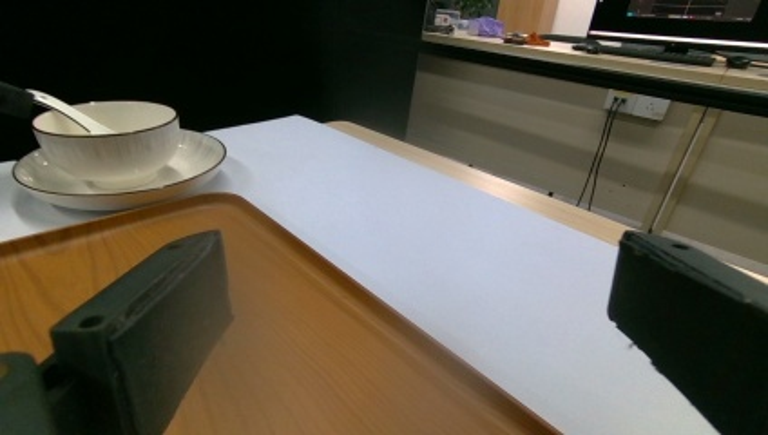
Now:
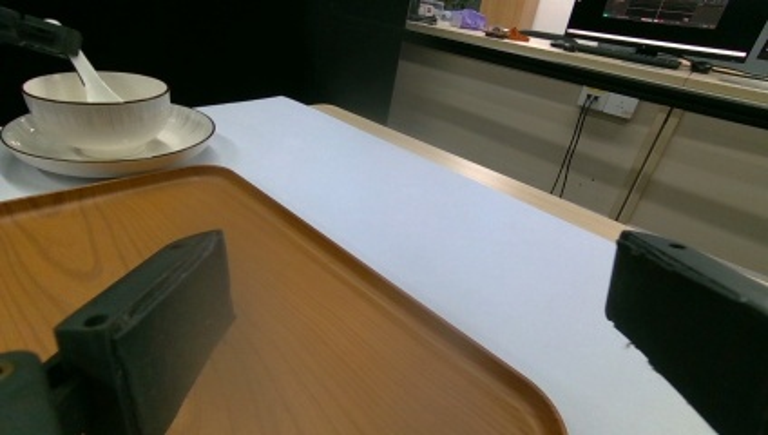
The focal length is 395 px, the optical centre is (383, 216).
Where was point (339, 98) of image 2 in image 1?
[355, 114]
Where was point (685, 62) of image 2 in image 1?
[720, 58]
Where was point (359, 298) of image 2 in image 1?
[373, 337]
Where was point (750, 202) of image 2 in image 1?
out of view
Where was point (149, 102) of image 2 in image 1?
[156, 130]
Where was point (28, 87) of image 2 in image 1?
[37, 123]
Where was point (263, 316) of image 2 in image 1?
[268, 362]
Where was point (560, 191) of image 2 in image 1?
[589, 198]
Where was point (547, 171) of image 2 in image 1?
[574, 178]
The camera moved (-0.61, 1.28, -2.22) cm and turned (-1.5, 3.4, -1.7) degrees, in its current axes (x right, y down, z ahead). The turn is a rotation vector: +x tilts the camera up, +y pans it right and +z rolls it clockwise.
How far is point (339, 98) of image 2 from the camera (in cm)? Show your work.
Same point in image 1: (355, 114)
Lens distortion: small
With the camera's turn undone = (355, 114) rotated by (1.5, -3.4, 1.7) degrees = (334, 101)
Shift in x = 334 − 339 = -5 px, too small to triangulate
Depth by eye ≈ 113.9 cm
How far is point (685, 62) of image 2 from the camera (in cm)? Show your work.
Same point in image 1: (720, 58)
Lens distortion: small
With the camera's turn undone = (720, 58) rotated by (1.5, -3.4, 1.7) degrees = (689, 63)
Shift in x = 689 − 685 = 4 px, too small to triangulate
Depth by eye ≈ 131.5 cm
